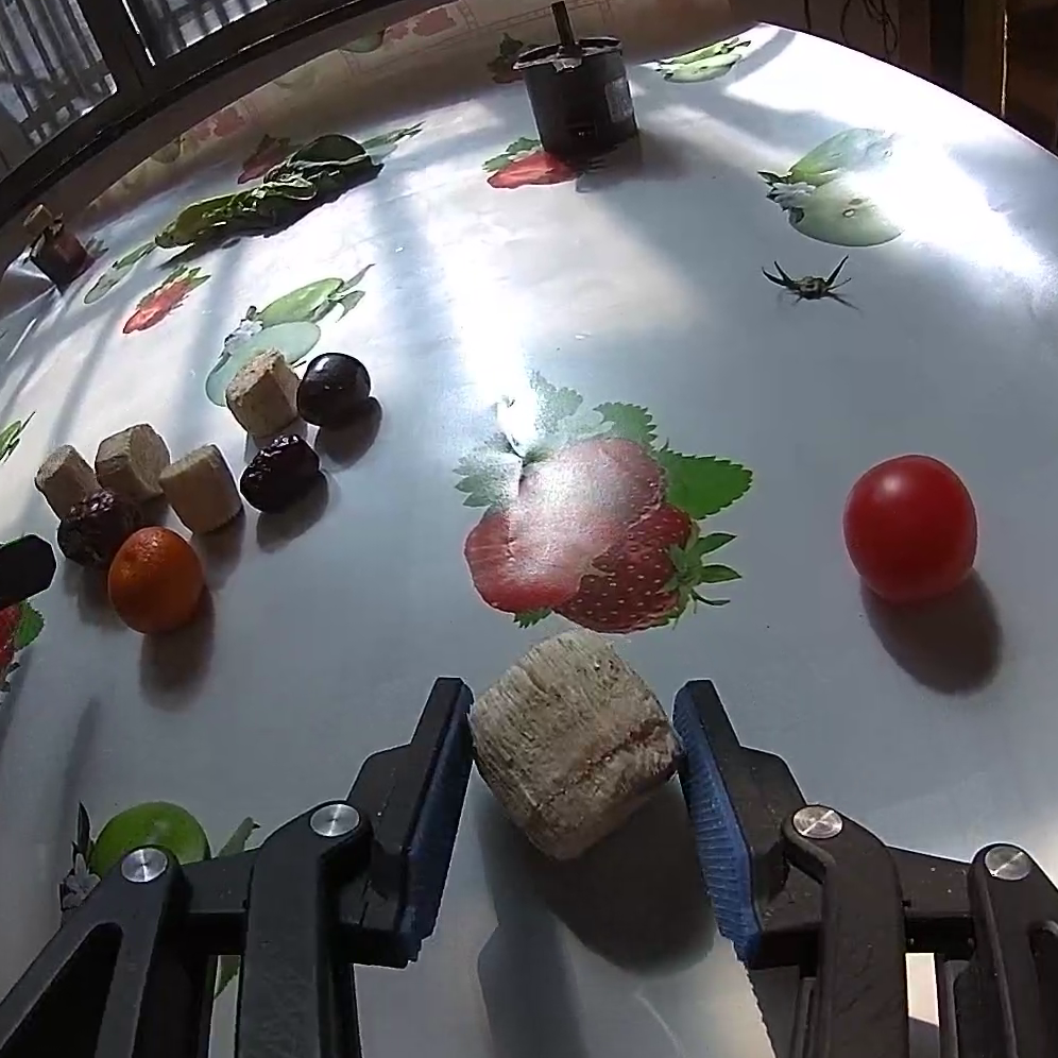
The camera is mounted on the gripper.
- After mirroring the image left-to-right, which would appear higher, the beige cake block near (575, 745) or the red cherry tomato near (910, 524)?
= the red cherry tomato
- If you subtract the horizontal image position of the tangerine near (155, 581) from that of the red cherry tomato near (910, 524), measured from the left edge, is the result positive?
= yes
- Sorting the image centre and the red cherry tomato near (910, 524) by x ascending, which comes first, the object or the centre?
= the centre
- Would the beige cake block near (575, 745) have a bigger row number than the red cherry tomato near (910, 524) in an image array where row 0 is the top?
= yes
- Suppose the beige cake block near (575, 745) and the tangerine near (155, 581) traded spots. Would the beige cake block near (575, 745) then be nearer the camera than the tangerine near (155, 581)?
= no
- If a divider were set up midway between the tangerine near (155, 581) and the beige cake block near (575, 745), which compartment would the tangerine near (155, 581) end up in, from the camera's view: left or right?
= left
